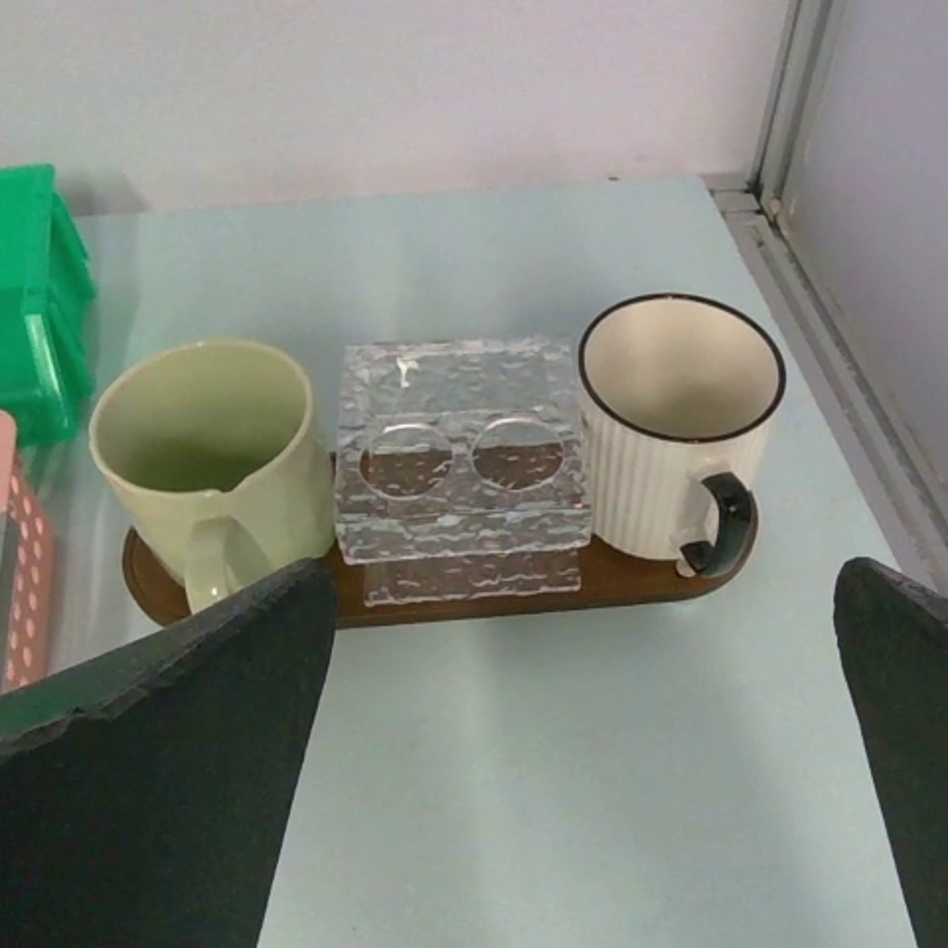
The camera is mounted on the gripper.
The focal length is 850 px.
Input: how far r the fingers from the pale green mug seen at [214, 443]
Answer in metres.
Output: approximately 0.294 metres
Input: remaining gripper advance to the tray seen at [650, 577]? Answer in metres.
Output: approximately 0.138 metres
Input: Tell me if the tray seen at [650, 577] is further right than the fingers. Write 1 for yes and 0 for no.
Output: 1
